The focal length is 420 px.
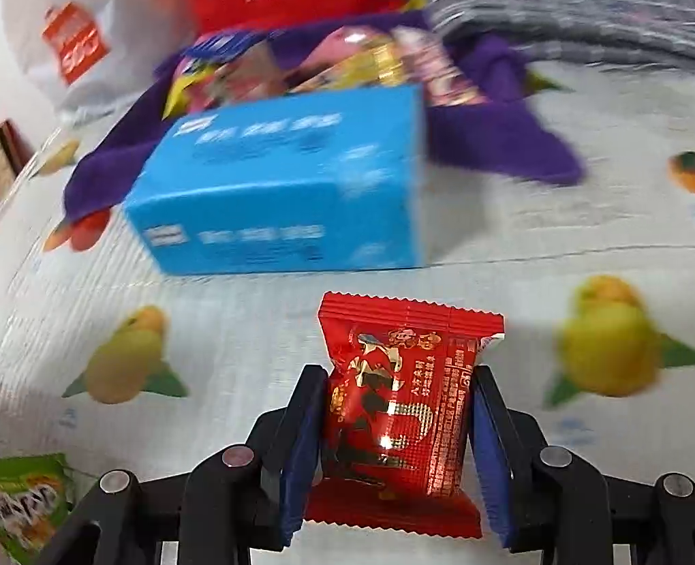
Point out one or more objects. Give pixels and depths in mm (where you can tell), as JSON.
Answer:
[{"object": "green packet", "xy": [13, 499]}, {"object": "red snack packet", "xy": [401, 411], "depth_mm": 102}, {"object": "blue box", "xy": [286, 180], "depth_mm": 176}, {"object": "purple cloth", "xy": [498, 140], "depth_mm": 226}]

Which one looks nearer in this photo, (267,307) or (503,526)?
(503,526)

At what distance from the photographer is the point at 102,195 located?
299 millimetres

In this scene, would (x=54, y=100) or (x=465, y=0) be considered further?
(x=54, y=100)

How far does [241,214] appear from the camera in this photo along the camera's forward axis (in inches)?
7.54

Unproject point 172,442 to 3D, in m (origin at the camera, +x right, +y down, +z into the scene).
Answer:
(-0.082, 0.073, 0.172)

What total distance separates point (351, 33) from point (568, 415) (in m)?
0.287

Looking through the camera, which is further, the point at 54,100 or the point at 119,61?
the point at 54,100

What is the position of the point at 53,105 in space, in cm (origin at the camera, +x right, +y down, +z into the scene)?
(-41.6, -23.5, 43.7)

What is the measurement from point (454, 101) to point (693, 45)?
0.913ft

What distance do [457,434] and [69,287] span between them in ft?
0.920

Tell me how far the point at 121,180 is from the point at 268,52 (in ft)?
0.494

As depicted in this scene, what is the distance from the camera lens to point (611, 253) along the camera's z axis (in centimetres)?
18.4

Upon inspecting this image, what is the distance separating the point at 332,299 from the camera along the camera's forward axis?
0.422ft

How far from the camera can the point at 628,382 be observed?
0.143 meters

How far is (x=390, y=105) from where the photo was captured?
0.196 meters

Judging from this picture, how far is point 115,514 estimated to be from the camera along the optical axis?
60 millimetres

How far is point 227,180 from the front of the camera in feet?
0.608
